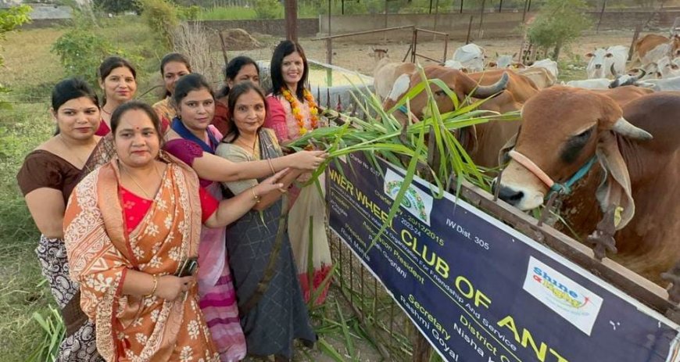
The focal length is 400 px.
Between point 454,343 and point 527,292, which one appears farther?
point 454,343

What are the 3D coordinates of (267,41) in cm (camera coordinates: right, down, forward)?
(-355, -688, 1966)

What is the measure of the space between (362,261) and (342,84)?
597 cm

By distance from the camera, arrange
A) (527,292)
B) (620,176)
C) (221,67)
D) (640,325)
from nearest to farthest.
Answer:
(640,325)
(527,292)
(620,176)
(221,67)

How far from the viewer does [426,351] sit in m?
2.04

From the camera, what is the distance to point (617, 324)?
976 millimetres

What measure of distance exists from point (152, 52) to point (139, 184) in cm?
1352

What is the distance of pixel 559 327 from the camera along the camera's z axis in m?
1.14

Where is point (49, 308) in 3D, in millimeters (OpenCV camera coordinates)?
(-2244, 985, 3090)

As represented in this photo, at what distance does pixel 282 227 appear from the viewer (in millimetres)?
2252

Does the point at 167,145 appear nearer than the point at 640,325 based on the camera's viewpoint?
No

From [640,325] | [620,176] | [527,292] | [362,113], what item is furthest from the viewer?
[362,113]

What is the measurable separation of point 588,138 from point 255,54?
14920 mm

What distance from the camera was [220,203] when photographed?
2.08 metres

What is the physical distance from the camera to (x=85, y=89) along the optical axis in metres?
2.07

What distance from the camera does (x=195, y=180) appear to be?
1.94 meters

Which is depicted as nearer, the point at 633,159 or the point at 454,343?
the point at 454,343

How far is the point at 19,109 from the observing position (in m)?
8.74

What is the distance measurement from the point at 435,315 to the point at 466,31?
25949mm

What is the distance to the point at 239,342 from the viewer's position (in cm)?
238

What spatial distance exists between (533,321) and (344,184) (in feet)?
4.81

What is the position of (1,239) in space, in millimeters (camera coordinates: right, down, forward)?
(-3475, 603, 4109)

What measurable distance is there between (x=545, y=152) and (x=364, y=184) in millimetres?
904
